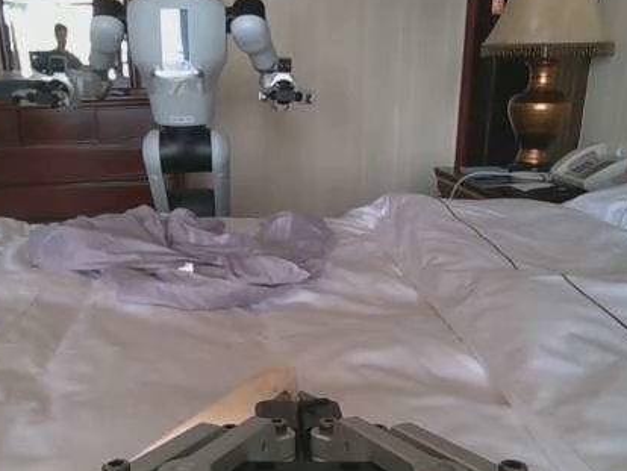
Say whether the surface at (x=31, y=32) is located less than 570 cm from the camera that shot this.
yes
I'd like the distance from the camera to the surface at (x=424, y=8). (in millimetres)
Depth: 3360 mm.
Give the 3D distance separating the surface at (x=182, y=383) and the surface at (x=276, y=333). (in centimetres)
About 18.8 cm.
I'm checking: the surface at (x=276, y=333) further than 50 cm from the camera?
yes
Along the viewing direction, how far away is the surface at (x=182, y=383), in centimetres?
I'd estimate 67.5 cm.
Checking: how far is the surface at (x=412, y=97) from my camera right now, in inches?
The surface at (x=412, y=97) sits about 136.8 in away.
